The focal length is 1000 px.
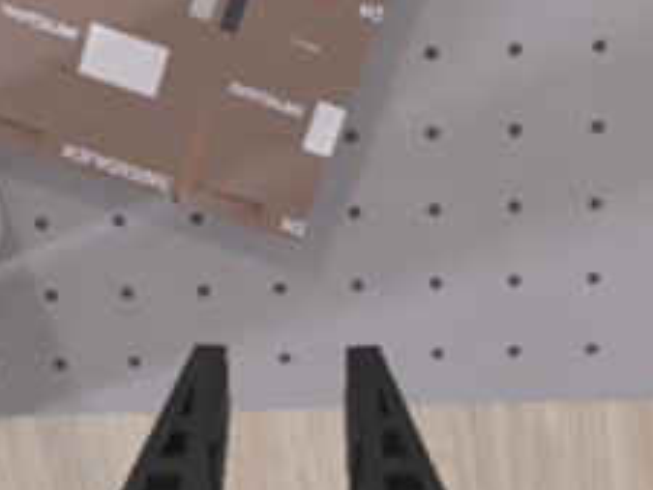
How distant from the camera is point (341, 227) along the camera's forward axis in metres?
0.413

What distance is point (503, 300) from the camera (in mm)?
423

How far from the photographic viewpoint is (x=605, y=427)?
0.446 m

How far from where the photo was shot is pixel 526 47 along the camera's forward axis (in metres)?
0.382

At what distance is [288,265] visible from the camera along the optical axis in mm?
419

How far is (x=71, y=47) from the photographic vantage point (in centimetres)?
37.1

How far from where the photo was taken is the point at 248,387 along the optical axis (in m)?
0.441
